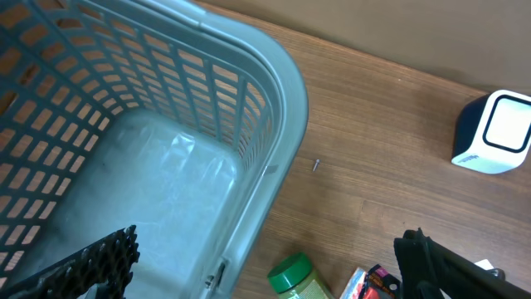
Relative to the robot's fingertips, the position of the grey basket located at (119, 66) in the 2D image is higher.
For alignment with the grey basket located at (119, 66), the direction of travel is left.
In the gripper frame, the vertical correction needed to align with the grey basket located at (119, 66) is 20 mm up.
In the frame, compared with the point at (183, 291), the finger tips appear higher.
